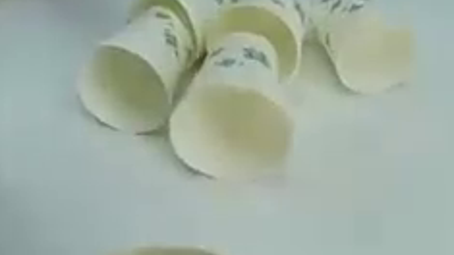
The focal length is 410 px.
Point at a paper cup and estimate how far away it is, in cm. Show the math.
Pixel: (230, 126)
Endpoints: (178, 105), (283, 105)
Apparent span = 283 - 178 = 105 px
True span ≈ 6.1 cm
Depth = focal length * true span / apparent span = 410 * 6.1 / 105 = 23.8 cm
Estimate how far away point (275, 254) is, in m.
0.229
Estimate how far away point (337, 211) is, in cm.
24.8
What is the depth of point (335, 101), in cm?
31.3
